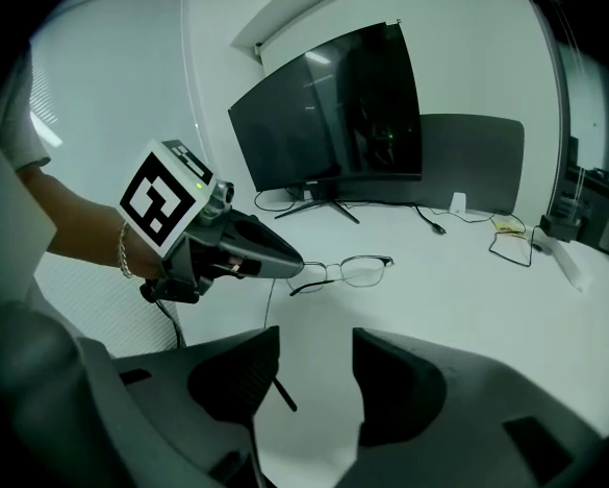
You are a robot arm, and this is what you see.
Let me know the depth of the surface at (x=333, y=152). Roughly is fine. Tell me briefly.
Maybe 388 millimetres.
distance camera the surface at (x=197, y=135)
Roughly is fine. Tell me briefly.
The camera is 624 millimetres from the surface at (x=197, y=135).
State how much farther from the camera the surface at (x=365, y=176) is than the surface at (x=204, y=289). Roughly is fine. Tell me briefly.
Estimated 217 millimetres.
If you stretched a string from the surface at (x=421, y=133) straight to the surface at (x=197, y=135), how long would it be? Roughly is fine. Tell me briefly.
About 921 millimetres.
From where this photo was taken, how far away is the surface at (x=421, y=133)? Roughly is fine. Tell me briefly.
It's about 247 millimetres away.
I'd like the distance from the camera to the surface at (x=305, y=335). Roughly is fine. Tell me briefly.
Depth: 178 millimetres.
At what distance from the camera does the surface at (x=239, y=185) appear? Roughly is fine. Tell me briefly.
It's about 830 millimetres away.
